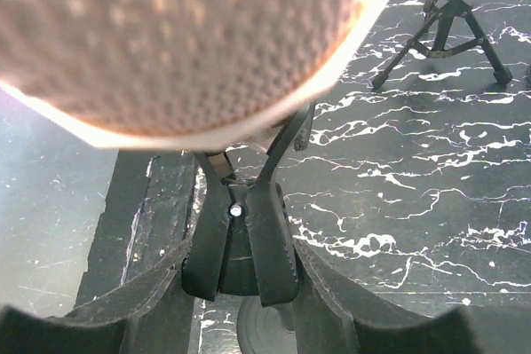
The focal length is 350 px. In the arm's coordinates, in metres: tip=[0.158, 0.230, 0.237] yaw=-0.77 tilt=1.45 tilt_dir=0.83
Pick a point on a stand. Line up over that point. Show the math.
Stand: pixel (456, 7)
Where the gripper would land: (243, 247)
Gap right in the image ≈ 0.230 m
Gap up in the image ≈ 0.351 m
Image right, in the arm's axes = (cos(yaw), sin(yaw)) = (cos(-0.77), sin(-0.77)) = (0.718, -0.696)
Image up, in the arm's axes = (-sin(yaw), cos(yaw)) = (0.696, 0.718)
Move = gap right × image right + gap up × image up = 0.230 × (0.718, -0.696) + 0.351 × (0.696, 0.718) = (0.409, 0.092) m
New position = tip + move = (0.158, 0.230) + (0.409, 0.092) = (0.567, 0.322) m
Length of the move = √(0.409² + 0.092²) = 0.419 m
Lined up before the move (within 0.02 m)? 0.419 ≥ 0.02, so no
